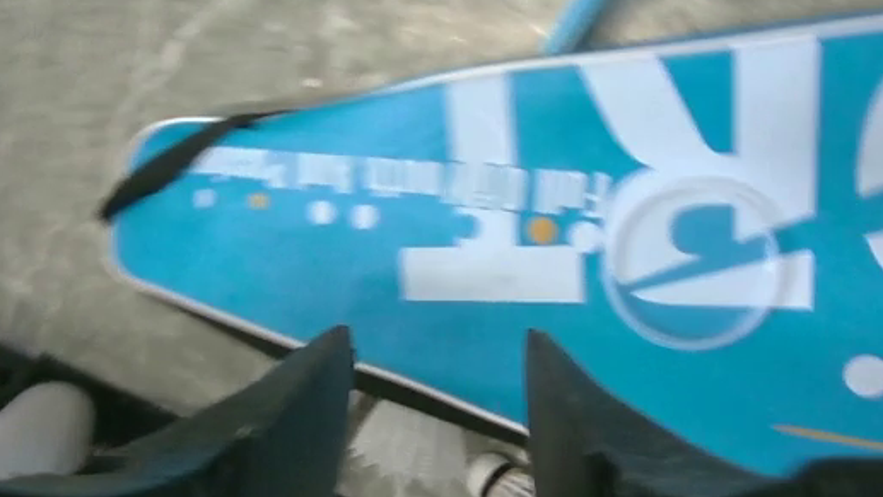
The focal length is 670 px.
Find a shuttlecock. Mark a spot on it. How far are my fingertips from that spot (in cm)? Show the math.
Where the fingertips would meet: pixel (435, 344), depth ≈ 14.9 cm
Shuttlecock: pixel (398, 439), depth ≈ 34.0 cm
Ahead = object depth − fingertip depth = 34.0 − 14.9 = 19.1 cm
Right of the fingertips ≈ -2.5 cm
Down from the fingertips ≈ 7.2 cm
Total distance = √(ahead² + right² + down²) = √(19.1² + (-2.5)² + 7.2²) = 20.6 cm
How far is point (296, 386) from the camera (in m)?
0.106
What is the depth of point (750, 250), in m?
0.259
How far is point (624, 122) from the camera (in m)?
0.266
